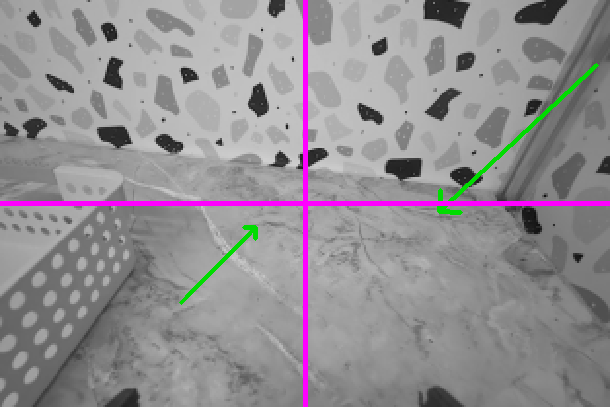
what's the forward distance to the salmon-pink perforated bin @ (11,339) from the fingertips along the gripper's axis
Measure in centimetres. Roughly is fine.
5 cm

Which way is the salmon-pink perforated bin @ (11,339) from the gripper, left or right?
left

